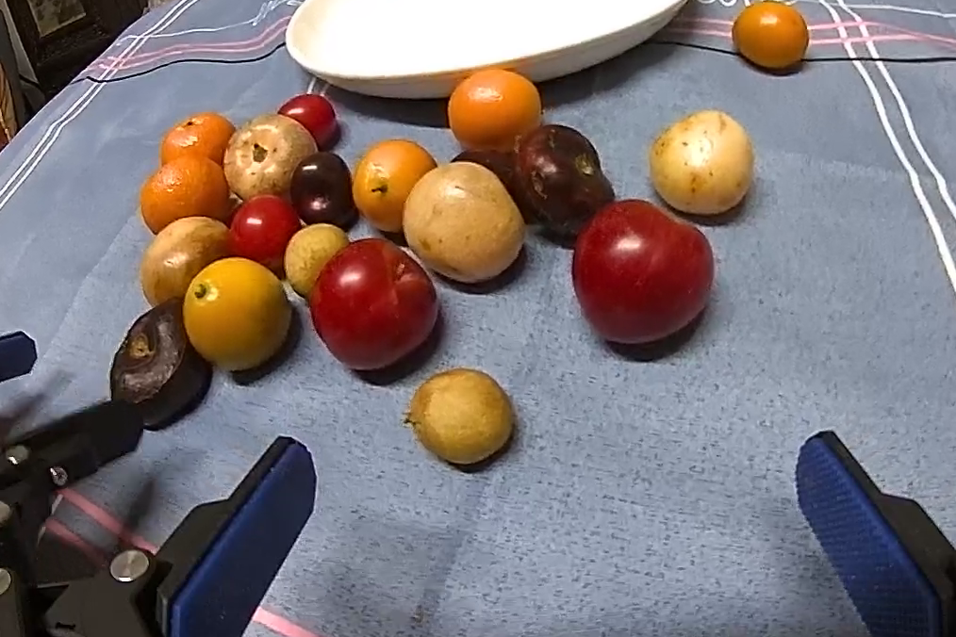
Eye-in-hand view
can you tell me if the small tan fruit located at x=458, y=415 is down or up from the dark fruit located at x=563, y=180 in the picture? Down
At a 10 millimetres opening, is the small tan fruit located at x=458, y=415 too wide for the gripper fingers? (Y/N) Y
